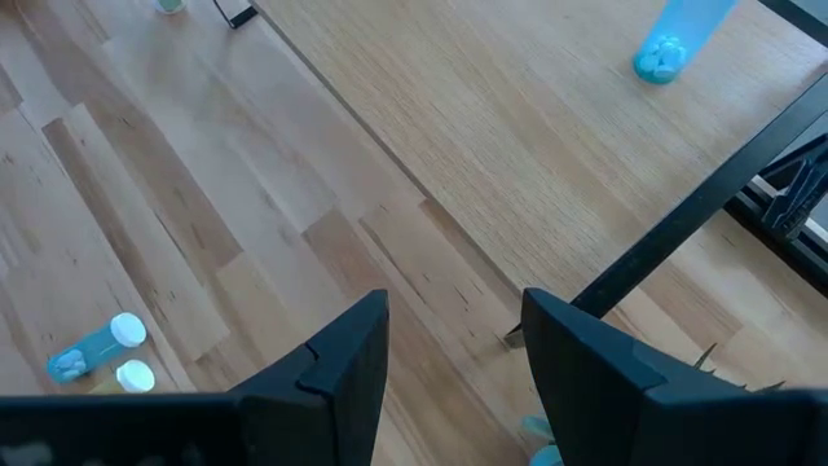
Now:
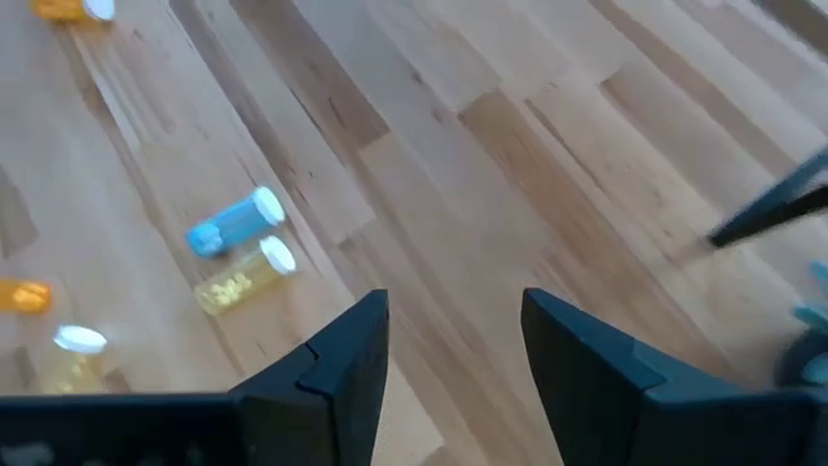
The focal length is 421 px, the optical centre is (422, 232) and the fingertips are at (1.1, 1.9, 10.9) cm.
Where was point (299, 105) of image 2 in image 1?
[164, 230]
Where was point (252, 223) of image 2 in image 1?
[116, 345]
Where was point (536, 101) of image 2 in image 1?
[368, 220]
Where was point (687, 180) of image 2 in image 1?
[488, 285]
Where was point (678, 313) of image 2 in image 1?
[480, 406]
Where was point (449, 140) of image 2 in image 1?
[294, 258]
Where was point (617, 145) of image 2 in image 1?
[434, 258]
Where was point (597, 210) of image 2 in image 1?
[416, 316]
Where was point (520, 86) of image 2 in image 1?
[356, 207]
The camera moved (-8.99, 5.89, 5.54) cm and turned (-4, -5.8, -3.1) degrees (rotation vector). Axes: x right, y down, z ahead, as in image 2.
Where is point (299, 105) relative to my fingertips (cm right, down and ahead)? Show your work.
In image 1: (164, 230)
Lens distortion: small
Without the rotation = (164, 230) rotated by (4, 5.8, 3.1) degrees = (220, 189)
Shift in y = 189 - 105 = 84 px
Pixels from centre = 189 - 232 = -43 px
Depth = (focal length * move down - pixels from centre * move ahead) / shift = (421 * 5.89 - (-43) * 5.54) / 84 = (2479.69 - (-238.22)) / 84 = 2717.91 / 84 = 32.4 cm
Right of the camera = (x - centre x) * depth / focal length = (299 - 422) * 32.4 / 421 = -9.5 cm
Down from the camera = (y - centre y) * depth / focal length = (105 - 232) * 32.4 / 421 = -9.8 cm
From the fingertips = (right, down, depth) - fingertips = (-9.5, -9.8, 32.4) - (1.1, 1.9, 10.9) = (-10.6, -11.7, 21.5) cm
Would closing now pinch that exact spot? no
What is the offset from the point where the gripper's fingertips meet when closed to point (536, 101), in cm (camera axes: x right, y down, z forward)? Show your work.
In image 1: (368, 220)
Lens distortion: small
Without the rotation = (368, 220) rotated by (4, 5.8, 3.1) degrees = (412, 189)
Shift in x = 412 - 536 = -124 px
Pixels from centre = 412 - 422 = -10 px
Depth = (focal length * move right - pixels from centre * move ahead) / shift = (421 * (-8.99) - (-10) * 5.54) / (-124) = (-3784.79 - (-55.4)) / (-124) = -3729.39 / (-124) = 30.1 cm
Right of the camera = (x - centre x) * depth / focal length = (536 - 422) * 30.1 / 421 = 8.2 cm
Down from the camera = (y - centre y) * depth / focal length = (101 - 232) * 30.1 / 421 = -9.4 cm
From the fingertips = (right, down, depth) - fingertips = (8.2, -9.4, 30.1) - (1.1, 1.9, 10.9) = (7.1, -11.3, 19.2) cm
Would closing now pinch that exact spot? no
